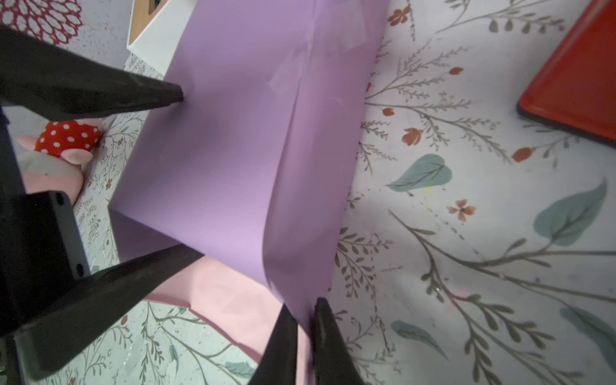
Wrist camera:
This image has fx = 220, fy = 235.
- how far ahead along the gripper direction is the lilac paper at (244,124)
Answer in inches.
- It's 1.0 in.
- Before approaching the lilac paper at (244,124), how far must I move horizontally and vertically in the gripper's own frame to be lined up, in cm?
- Move the gripper 2.6 cm left and 7.0 cm up.
